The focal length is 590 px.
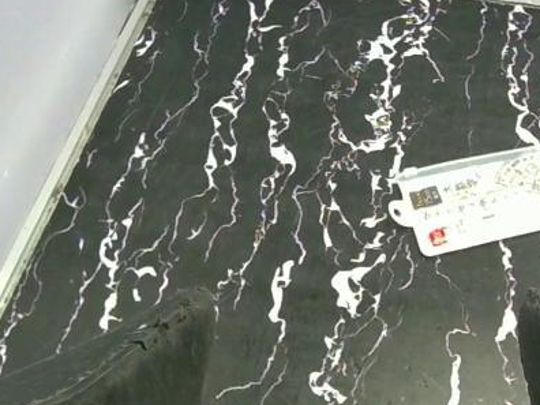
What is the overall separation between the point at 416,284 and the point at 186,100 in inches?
10.97

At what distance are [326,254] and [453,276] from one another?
103 mm

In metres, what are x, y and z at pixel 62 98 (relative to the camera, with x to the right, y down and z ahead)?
(-0.188, -0.095, 0.592)

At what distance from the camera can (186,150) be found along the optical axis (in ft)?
1.79

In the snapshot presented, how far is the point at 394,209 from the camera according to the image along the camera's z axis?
481 millimetres

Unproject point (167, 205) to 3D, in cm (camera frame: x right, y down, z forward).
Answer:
(-8.3, 0.3, 51.9)

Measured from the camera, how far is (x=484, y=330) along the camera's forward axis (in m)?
0.42

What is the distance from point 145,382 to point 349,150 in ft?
1.41

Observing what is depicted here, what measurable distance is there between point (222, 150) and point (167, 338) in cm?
42.6

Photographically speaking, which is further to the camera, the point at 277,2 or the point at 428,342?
the point at 277,2

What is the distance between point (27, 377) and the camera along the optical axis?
0.10m

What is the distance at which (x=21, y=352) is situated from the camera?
1.535ft

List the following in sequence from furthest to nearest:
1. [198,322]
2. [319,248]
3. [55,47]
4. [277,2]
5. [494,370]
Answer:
[277,2] > [55,47] > [319,248] > [494,370] > [198,322]

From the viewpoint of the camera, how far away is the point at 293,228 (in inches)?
19.30

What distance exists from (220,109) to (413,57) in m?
0.19

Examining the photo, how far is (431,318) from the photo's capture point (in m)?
0.43

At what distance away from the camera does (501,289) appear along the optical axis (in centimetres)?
43.6

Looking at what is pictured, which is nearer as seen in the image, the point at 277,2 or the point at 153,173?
the point at 153,173

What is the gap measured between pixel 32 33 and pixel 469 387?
1.531 ft

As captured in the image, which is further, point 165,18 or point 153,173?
point 165,18

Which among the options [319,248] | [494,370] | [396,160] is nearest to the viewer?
[494,370]

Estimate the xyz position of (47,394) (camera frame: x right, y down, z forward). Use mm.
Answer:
(-30, 26, 86)

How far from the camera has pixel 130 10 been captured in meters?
0.67
